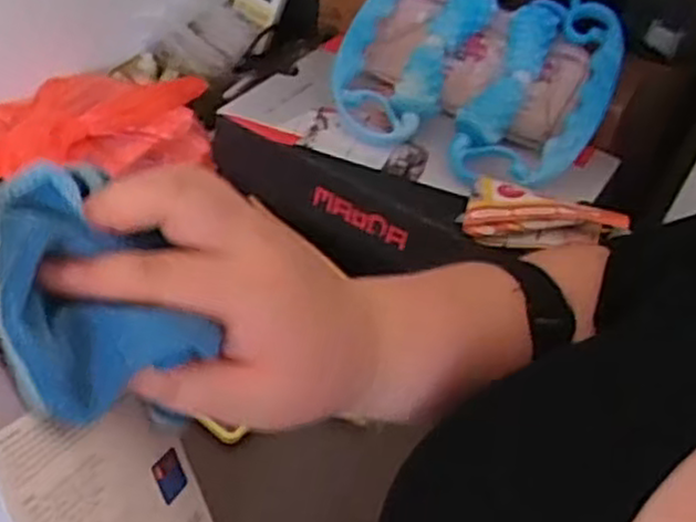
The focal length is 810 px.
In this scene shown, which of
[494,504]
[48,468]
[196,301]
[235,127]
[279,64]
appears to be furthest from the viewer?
[279,64]

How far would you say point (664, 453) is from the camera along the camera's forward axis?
441mm

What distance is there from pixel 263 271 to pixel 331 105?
1.561 feet

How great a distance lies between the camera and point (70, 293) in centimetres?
26.4

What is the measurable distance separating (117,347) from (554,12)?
599 millimetres

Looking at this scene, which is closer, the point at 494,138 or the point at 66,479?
the point at 66,479

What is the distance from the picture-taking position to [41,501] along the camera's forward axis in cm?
23.7

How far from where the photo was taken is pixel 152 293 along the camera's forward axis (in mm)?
271

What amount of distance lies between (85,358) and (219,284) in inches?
2.07

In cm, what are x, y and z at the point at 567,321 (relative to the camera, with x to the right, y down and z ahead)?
(10.6, 2.9, 39.6)

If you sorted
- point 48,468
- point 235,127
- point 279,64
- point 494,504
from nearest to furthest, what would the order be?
point 48,468 → point 494,504 → point 235,127 → point 279,64

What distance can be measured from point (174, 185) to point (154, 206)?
12 millimetres

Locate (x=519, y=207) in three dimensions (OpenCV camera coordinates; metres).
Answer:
(0.131, -0.041, 0.627)

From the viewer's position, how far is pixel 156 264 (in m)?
0.27

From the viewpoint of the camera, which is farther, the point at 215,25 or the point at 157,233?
the point at 215,25

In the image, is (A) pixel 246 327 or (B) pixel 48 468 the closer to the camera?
(B) pixel 48 468

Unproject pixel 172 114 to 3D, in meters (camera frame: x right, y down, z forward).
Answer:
(-0.159, -0.132, 0.724)

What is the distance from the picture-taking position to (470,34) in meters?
0.74

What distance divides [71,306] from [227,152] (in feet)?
1.46

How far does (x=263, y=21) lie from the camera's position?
89.9cm

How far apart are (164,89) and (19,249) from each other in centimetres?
51.1

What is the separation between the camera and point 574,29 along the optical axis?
73.7cm

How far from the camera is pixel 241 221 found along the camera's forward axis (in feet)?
0.98
